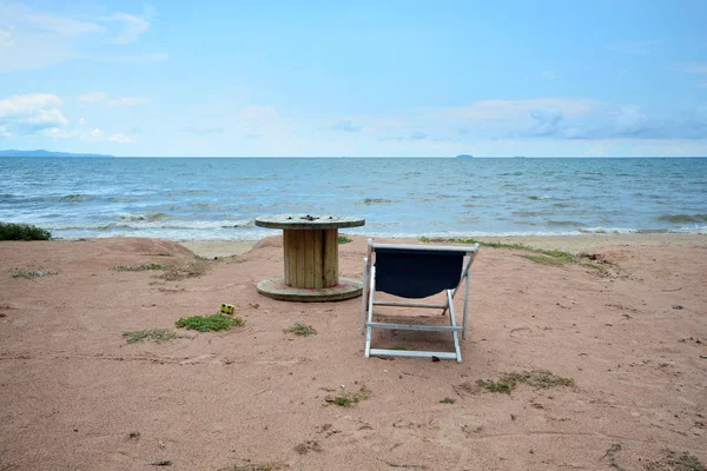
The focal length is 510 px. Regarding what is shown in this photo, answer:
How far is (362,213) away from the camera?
21766mm

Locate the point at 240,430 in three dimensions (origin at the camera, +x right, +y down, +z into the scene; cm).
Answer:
(-69, 120, 312)

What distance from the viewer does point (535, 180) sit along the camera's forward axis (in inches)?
1731

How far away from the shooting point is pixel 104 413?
3252 mm

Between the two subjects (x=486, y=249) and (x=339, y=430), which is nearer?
(x=339, y=430)

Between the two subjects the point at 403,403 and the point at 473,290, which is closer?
the point at 403,403

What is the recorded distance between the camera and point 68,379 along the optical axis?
3.73 meters

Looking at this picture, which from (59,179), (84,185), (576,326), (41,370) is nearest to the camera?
(41,370)

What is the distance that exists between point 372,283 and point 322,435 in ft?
6.03

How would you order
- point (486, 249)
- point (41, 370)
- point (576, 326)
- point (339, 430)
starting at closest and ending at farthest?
point (339, 430) < point (41, 370) < point (576, 326) < point (486, 249)

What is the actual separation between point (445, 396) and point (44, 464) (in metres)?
2.50

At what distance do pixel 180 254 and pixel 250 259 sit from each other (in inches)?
81.9

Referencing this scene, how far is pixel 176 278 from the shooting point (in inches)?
279

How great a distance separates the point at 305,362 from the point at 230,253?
8040 millimetres

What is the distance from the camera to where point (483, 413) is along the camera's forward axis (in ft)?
11.1

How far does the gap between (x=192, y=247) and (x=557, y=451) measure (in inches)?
450

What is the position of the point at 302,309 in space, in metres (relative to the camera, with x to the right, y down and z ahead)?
(-0.57, 0.82, 5.64)

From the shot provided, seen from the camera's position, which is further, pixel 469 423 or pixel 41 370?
pixel 41 370

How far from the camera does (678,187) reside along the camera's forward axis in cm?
3509

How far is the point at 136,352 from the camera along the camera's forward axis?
4270 mm

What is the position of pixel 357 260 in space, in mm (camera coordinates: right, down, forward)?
(72, 444, 8883)

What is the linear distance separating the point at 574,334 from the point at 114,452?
4175mm

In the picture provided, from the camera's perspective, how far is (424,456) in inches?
114
